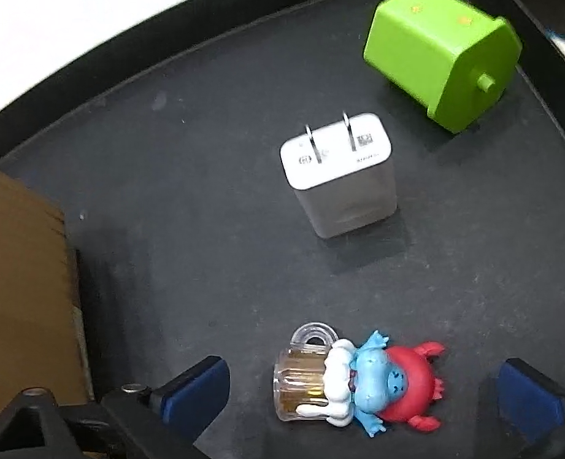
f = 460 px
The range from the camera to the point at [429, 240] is 0.18 meters.
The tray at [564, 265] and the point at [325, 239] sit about 0.10 meters from each other.
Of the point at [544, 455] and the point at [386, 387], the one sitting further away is the point at [386, 387].
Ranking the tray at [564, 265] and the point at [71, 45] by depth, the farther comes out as the point at [71, 45].
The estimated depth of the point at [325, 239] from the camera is 0.19 meters.
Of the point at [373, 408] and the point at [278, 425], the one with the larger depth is the point at [278, 425].
